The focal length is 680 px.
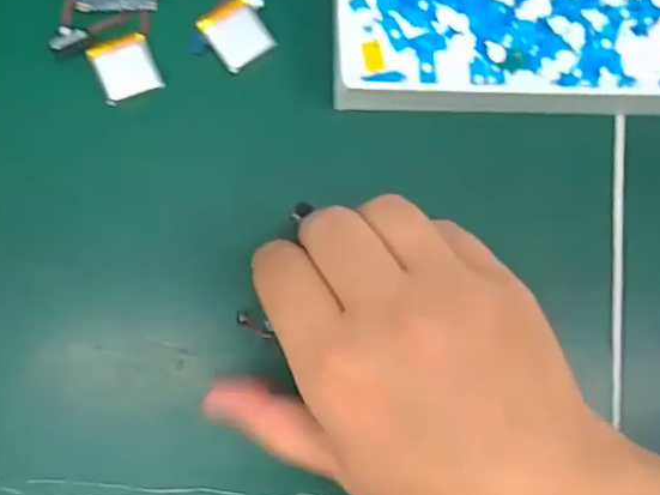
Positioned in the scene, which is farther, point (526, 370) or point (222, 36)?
point (222, 36)

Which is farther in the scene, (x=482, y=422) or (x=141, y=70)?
(x=141, y=70)

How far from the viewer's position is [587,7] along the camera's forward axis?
279 mm

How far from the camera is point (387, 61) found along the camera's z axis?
10.60 inches

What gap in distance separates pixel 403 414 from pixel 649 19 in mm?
200

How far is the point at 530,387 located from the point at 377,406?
0.04 m

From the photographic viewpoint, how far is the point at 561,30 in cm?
27.7

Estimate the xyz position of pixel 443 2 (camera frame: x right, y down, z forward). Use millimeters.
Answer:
(44, -95, 274)

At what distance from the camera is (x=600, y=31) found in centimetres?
27.9

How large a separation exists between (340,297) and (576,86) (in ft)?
0.48

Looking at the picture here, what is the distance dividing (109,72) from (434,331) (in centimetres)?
15.7

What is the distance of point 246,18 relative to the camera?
0.857 ft

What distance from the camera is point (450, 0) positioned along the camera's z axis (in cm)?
27.5

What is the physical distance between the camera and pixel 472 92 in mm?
271

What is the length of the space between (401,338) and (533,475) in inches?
2.06

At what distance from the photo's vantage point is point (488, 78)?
0.27m

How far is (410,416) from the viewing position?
0.18m

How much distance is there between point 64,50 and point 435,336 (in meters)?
0.18

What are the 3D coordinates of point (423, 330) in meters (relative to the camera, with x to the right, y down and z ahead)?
(0.025, 0.023, 0.181)

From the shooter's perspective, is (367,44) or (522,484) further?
(367,44)

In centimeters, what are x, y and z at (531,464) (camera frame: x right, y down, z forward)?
(5.5, 5.9, 18.3)
